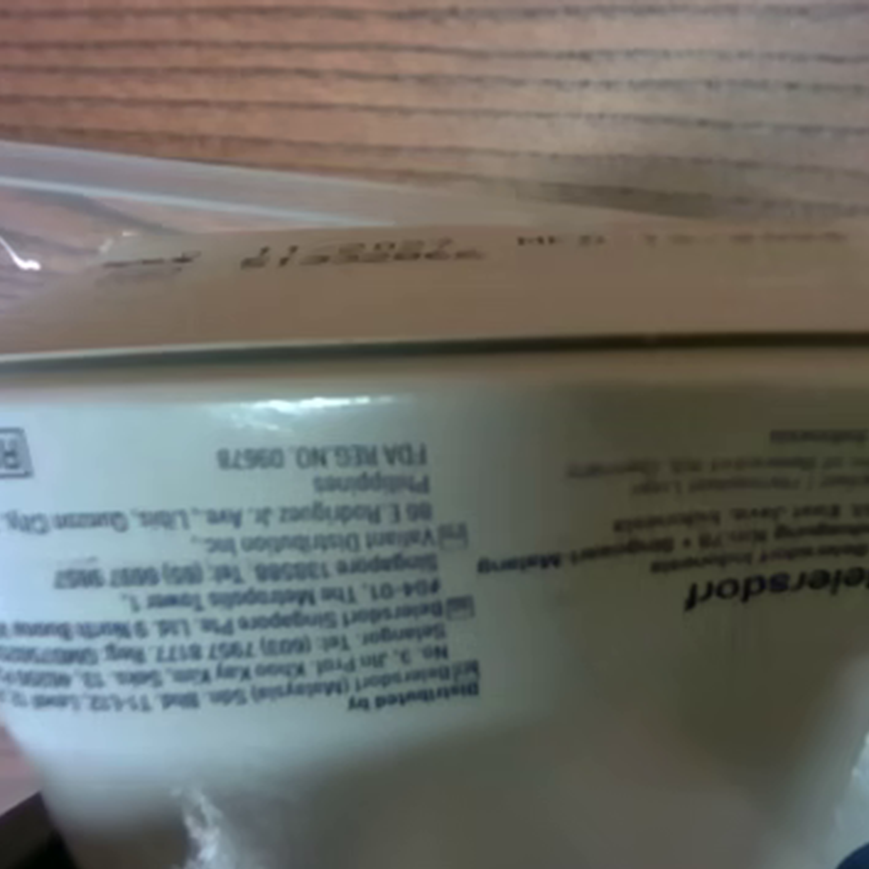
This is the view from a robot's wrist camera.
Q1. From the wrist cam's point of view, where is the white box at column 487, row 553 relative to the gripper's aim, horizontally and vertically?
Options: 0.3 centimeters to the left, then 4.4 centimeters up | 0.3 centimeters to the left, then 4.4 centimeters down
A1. 0.3 centimeters to the left, then 4.4 centimeters up

